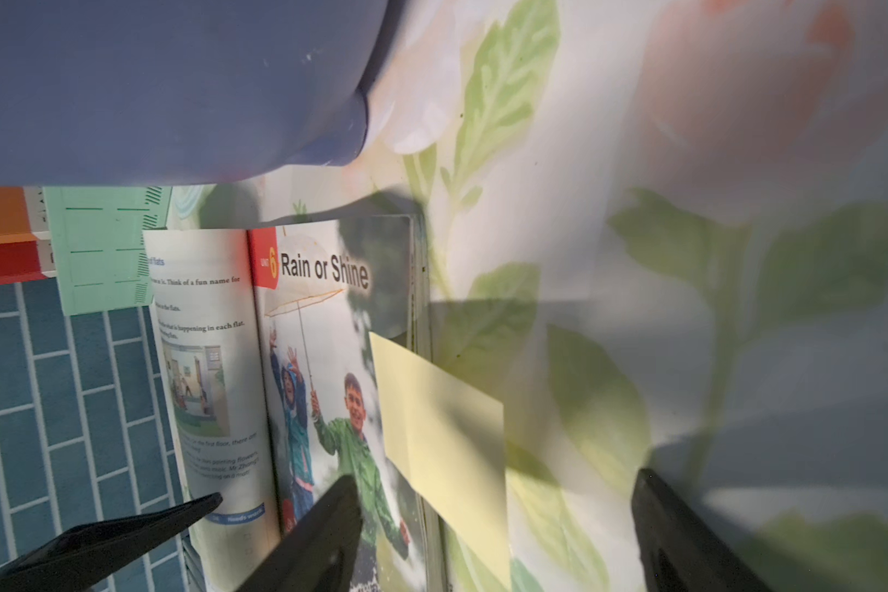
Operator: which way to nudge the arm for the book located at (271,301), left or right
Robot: left
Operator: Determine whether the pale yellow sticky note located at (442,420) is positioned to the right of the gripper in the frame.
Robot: No
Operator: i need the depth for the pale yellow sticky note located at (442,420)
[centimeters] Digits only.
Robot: 12.7
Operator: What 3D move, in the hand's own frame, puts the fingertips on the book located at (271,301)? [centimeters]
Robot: left by 12.9, down by 2.6, forward by 12.7
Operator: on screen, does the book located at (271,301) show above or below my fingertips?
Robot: Above
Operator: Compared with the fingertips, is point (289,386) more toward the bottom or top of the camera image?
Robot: Top
